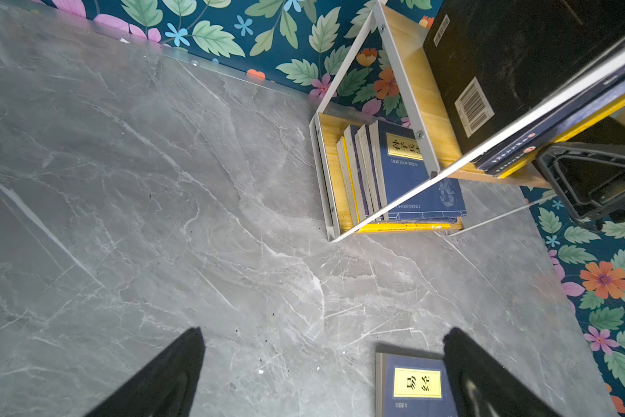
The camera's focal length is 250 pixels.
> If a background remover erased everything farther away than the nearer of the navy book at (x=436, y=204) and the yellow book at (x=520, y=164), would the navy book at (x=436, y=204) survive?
no
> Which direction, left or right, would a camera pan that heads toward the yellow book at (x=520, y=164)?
right
